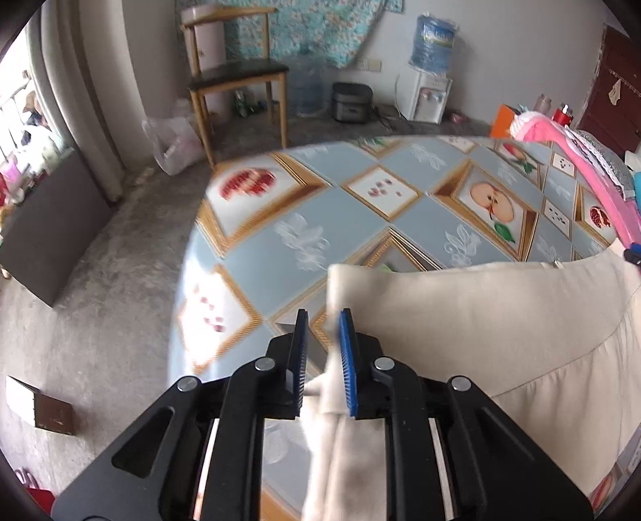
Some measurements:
Give me the range from the camera to the point at (391,365). [m] Reply in plain English. Answer: In this image, the depth of the point at (391,365) is roughly 0.076 metres.
Is the point at (457,196) more distant from the camera than 0.14 metres? Answer: yep
The point at (471,114) — depth? [m] Reply in plain English. Answer: The point at (471,114) is at a depth of 1.511 metres.
How far away from the viewer does the point at (285,203) sit? [m] Reply in plain English. Answer: The camera sees the point at (285,203) at a depth of 0.238 metres.
Estimate how far from the lens the point at (181,182) is. [m] Reply in plain English. Answer: The range from the camera to the point at (181,182) is 0.977 metres.
Find the distance between the point at (521,187) and the camera. [m] Reply in plain English. Answer: The z-distance from the camera to the point at (521,187) is 0.279 metres.
Judging from the image, how far is the point at (521,187) from the point at (181,182)? [m] Reply in plain English. Answer: The point at (181,182) lies at a distance from the point at (521,187) of about 1.192 metres.
What depth would a depth sensor at the camera report for the point at (510,202)? [m] Reply in plain English. Answer: The photo places the point at (510,202) at a depth of 0.257 metres.
